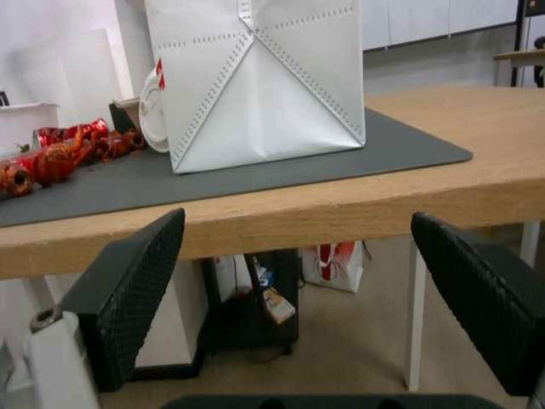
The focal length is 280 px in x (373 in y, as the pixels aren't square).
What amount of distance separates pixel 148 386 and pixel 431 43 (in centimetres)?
304.7

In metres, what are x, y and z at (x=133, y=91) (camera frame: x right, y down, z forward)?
(-0.427, -0.266, 0.843)

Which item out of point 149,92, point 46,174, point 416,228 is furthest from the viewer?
point 149,92

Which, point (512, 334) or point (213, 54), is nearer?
point (512, 334)

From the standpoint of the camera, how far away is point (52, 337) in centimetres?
6.0

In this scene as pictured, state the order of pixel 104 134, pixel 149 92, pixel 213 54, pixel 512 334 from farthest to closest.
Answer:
pixel 104 134 > pixel 149 92 > pixel 213 54 > pixel 512 334

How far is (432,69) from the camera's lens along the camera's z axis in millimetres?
2674

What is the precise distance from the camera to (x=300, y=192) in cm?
18.6

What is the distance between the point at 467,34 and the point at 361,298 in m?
2.400

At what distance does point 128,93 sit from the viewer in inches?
32.41

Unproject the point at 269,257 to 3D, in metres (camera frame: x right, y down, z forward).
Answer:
(-0.018, 0.211, 1.553)

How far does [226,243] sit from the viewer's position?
178 millimetres

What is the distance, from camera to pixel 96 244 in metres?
0.191

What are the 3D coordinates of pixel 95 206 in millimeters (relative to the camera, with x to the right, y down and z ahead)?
(-156, 0, 243)

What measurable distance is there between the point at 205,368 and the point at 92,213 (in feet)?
3.381

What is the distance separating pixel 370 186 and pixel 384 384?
0.984 m

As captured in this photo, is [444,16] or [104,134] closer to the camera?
[104,134]

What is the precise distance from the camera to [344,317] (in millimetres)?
1253

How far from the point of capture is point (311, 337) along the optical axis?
3.886ft

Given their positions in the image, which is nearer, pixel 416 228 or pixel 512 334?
pixel 512 334

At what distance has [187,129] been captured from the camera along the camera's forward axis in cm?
27.6

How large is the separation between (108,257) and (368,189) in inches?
5.58

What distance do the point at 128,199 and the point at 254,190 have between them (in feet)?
0.406
